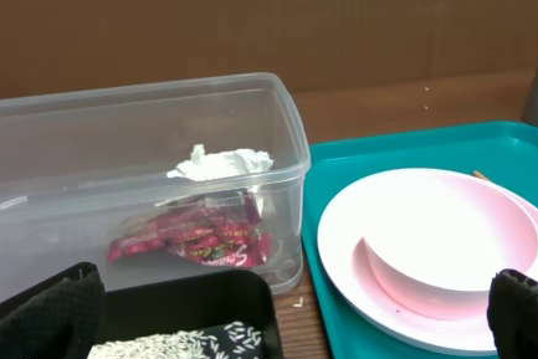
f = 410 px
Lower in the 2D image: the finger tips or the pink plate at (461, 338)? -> The pink plate at (461, 338)
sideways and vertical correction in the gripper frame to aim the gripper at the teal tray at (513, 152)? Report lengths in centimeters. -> Right by 24.1 centimeters, then down by 13.5 centimeters
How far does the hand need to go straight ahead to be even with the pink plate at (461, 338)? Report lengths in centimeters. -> Approximately 9.8 centimeters
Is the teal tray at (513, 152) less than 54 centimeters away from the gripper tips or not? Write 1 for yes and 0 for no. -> 1
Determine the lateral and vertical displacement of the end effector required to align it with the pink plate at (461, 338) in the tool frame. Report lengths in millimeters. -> Right by 101 millimeters, then down by 145 millimeters
